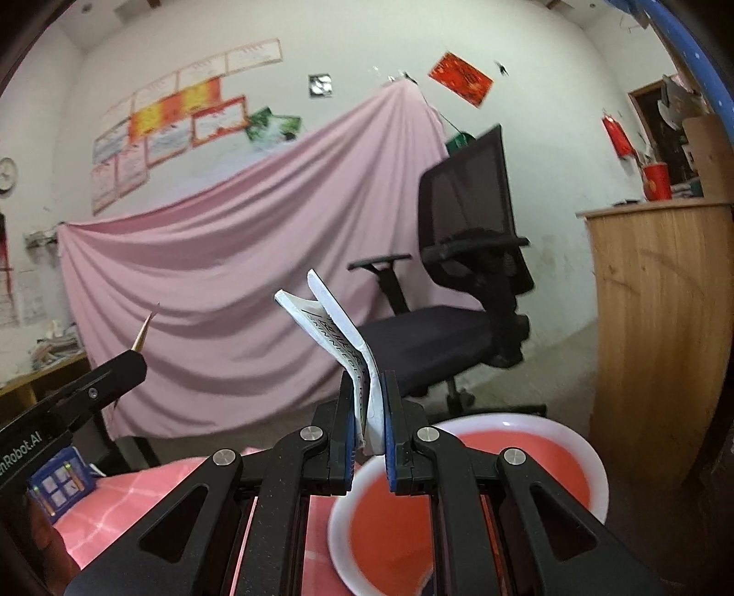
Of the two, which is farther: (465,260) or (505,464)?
(465,260)

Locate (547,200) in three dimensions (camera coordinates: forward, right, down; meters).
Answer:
(1.235, 1.014, -0.586)

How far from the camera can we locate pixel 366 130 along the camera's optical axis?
1.02 metres

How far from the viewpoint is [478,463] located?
0.07 m

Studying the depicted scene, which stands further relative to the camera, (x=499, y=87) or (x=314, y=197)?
(x=499, y=87)

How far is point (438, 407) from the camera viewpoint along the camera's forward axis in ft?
3.79

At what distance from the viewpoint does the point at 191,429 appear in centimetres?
93.5

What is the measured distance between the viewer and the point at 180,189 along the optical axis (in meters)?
0.94

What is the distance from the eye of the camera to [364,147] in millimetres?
1020

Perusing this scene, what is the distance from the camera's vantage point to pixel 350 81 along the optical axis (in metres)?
1.01

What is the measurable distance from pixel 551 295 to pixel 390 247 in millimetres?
962

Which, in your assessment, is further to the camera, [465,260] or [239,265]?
[239,265]

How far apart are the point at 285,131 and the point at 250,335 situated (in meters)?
0.85

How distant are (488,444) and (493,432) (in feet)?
0.06

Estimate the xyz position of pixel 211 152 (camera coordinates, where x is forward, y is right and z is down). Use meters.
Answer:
(0.946, -0.653, -0.661)

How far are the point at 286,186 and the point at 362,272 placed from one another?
444 mm

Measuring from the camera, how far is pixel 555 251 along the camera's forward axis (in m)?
1.27
